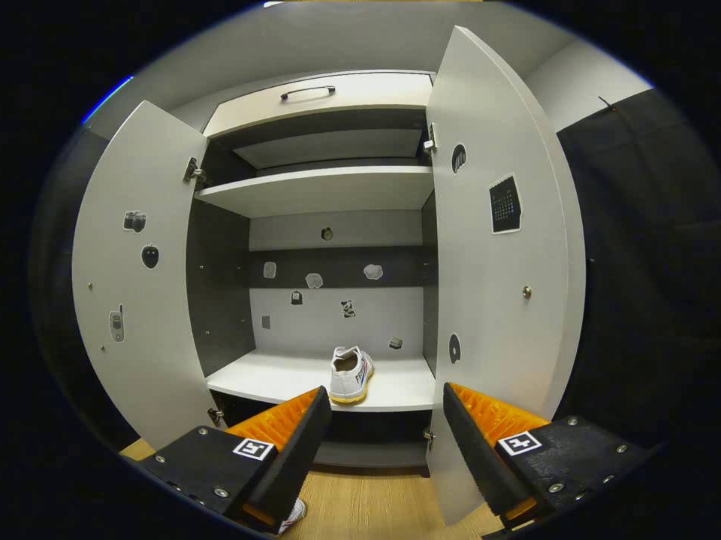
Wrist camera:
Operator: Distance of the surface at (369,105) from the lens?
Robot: It's about 37 cm away.
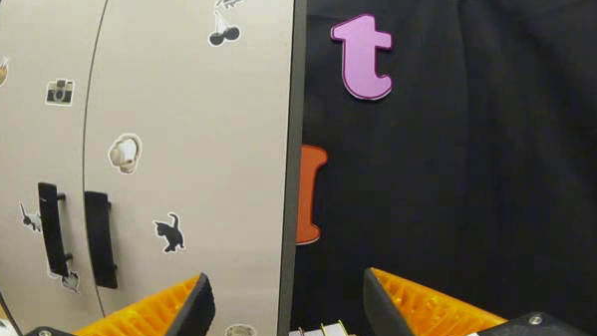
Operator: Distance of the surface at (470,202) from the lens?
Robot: It's about 87 cm away.
